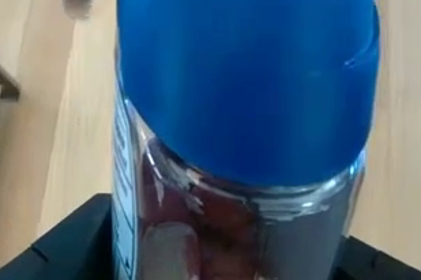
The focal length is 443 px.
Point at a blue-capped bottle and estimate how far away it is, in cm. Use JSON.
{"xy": [235, 142], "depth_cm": 6.3}
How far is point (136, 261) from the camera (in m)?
0.073
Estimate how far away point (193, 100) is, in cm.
6.3
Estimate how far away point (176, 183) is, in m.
0.066
